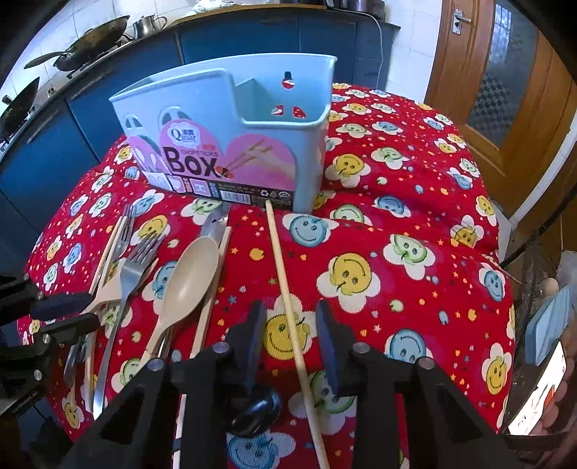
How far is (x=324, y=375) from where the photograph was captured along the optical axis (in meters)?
0.105

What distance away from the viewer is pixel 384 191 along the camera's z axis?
0.595 feet

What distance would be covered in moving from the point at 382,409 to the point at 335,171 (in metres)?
0.186

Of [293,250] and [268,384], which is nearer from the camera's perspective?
[268,384]

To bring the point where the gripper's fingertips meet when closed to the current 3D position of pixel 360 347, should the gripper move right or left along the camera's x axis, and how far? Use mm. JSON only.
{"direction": "right", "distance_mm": 27}

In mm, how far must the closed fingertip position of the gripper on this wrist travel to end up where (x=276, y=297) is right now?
12

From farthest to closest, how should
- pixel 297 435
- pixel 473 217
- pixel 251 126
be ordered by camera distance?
1. pixel 473 217
2. pixel 251 126
3. pixel 297 435

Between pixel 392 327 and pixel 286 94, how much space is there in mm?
181

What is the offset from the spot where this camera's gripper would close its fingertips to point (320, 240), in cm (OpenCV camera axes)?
(1.9, -4.3, 1.8)

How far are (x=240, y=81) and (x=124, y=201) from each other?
171mm

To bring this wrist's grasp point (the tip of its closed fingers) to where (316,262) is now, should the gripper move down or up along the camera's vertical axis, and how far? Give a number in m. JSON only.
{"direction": "up", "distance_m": 0.029}

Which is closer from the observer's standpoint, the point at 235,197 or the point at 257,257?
the point at 257,257

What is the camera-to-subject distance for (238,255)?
5.65 inches

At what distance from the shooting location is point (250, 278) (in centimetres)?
13.5

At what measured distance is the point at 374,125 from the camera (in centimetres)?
22.9

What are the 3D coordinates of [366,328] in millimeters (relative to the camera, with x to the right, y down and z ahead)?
(44, 45, 117)

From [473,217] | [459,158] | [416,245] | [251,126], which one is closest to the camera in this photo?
[251,126]

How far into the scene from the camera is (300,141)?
0.119 m

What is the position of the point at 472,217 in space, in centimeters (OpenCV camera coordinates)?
(18.1, -3.3, 16.0)

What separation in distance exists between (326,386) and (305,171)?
0.131 metres

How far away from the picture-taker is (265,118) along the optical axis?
0.537ft

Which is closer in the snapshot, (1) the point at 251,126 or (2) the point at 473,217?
(1) the point at 251,126

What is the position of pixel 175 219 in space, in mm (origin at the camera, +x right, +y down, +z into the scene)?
(-95, -26, 166)

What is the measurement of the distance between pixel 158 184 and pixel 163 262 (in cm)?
10.0

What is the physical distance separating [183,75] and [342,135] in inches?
6.84

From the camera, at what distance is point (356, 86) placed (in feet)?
1.015

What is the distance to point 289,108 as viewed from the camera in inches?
5.94
